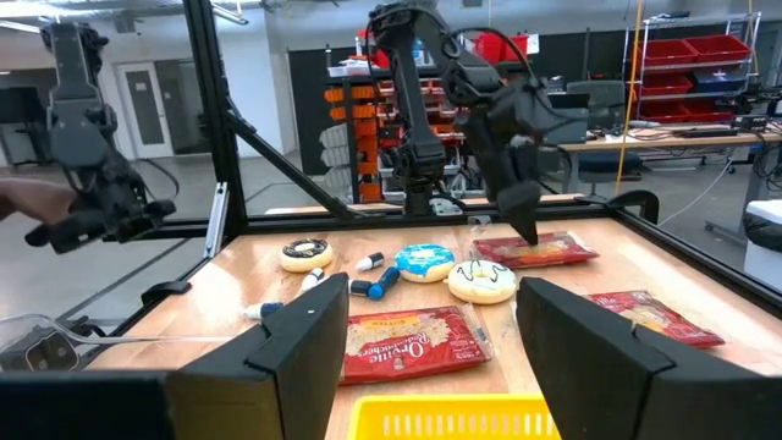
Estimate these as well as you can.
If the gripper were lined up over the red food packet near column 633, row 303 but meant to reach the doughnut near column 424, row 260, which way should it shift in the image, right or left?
Left

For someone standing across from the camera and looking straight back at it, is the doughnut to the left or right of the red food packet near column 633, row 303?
Right

